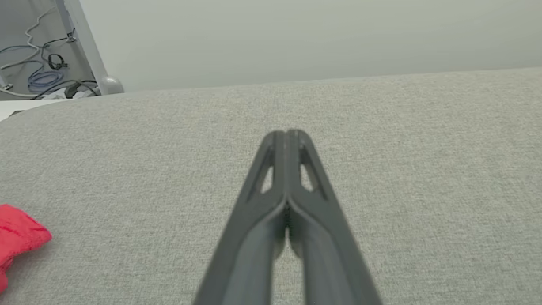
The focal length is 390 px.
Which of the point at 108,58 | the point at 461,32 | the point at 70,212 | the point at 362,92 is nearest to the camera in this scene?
the point at 70,212

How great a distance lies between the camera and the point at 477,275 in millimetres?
245

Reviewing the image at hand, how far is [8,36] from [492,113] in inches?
75.38

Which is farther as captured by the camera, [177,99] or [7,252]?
[177,99]

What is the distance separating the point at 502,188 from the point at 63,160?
384 millimetres

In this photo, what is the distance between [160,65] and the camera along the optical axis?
0.712m

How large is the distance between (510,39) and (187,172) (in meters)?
0.566

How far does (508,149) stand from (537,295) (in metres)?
0.133

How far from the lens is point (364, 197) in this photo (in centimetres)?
29.7

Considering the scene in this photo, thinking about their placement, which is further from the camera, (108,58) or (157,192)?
(108,58)

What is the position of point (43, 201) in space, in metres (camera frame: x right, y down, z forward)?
(-0.194, 0.041, 0.332)

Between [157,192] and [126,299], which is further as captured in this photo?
[157,192]

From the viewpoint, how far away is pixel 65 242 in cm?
29.4

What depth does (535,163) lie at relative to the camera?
309 mm

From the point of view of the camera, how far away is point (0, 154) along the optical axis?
1.308ft

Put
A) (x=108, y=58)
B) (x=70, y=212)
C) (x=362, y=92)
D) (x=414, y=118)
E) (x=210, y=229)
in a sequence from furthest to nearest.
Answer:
(x=108, y=58), (x=362, y=92), (x=414, y=118), (x=70, y=212), (x=210, y=229)

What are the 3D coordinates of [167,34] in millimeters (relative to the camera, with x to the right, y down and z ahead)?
(-183, -209, 665)

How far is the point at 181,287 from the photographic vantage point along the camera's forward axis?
258mm

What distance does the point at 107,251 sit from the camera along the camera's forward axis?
28.4 cm

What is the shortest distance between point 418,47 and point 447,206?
0.424 m

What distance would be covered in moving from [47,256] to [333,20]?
513 millimetres

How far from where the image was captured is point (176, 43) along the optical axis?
674 mm

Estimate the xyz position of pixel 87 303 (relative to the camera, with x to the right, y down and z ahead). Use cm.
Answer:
(-11.8, 9.7, 25.6)
